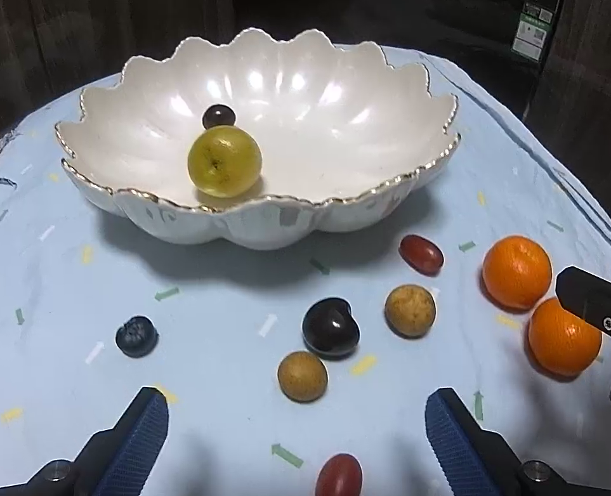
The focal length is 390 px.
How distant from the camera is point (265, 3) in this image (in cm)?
63.9

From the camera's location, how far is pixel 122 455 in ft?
0.232

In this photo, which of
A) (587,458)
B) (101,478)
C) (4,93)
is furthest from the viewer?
(4,93)

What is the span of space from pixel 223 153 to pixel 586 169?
0.545 metres

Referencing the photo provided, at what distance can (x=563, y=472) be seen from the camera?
0.459 feet

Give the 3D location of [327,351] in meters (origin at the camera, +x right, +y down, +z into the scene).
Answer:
(0.011, 0.049, 0.180)

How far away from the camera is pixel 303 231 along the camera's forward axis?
191 mm

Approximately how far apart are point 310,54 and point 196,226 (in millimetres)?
253

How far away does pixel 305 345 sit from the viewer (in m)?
0.194

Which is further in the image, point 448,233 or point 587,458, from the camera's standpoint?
point 448,233

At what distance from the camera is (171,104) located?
1.060 feet

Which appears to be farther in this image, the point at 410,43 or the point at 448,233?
the point at 410,43

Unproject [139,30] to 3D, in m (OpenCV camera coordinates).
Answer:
(-0.293, -0.406, 0.585)

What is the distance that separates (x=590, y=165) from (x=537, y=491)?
1.939 ft

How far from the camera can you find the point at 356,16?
56.7 cm

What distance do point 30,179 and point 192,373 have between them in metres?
0.251

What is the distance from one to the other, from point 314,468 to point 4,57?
0.642 m

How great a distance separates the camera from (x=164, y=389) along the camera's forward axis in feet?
0.565

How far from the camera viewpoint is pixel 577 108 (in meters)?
0.436

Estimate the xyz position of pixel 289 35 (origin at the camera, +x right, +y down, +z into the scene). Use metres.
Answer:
(-0.028, -0.407, 0.666)

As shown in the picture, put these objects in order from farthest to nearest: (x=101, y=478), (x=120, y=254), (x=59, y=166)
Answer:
(x=59, y=166)
(x=120, y=254)
(x=101, y=478)

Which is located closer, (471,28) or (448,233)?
(448,233)

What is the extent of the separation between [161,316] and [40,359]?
0.078m
